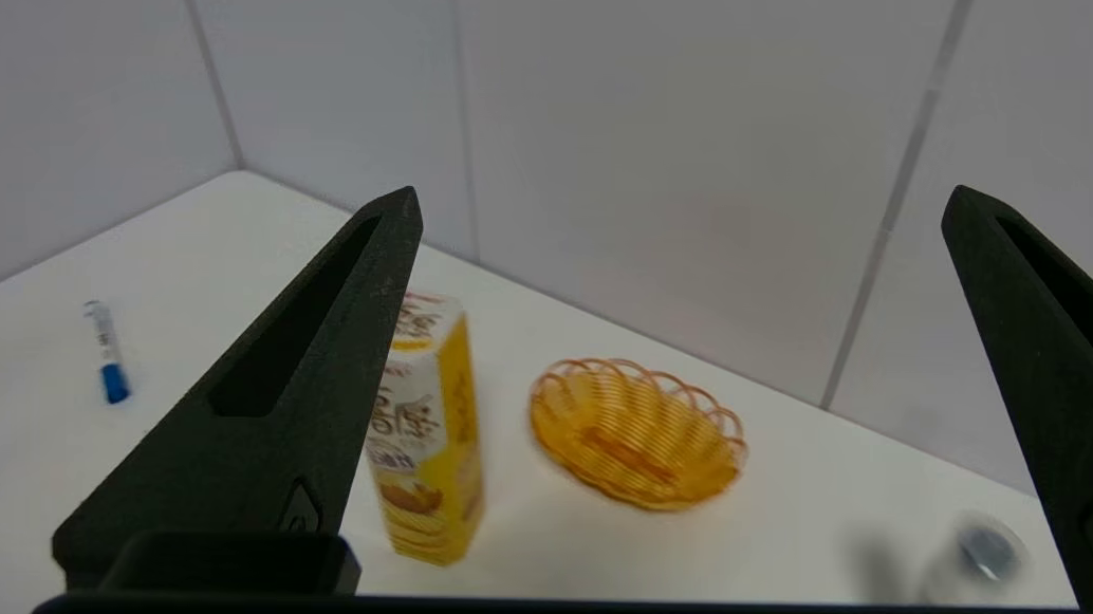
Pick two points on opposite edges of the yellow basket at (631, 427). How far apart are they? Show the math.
Actual span ≈ 18.2 cm
Edges: (530, 399), (740, 469)
Span in the image = √((740 − 530)² + (469 − 399)²) = 221 px
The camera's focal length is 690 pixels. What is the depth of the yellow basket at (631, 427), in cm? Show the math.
Depth = focal length × actual span ÷ span in the image = 690 × 18.2 ÷ 221 = 56.8 cm
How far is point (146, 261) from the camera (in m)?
0.753
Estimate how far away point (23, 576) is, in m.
0.478
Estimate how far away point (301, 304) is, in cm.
8.9
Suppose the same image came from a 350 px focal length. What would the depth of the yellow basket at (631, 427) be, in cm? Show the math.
Depth = focal length × actual span ÷ span in the image = 350 × 18.2 ÷ 221 = 28.8 cm
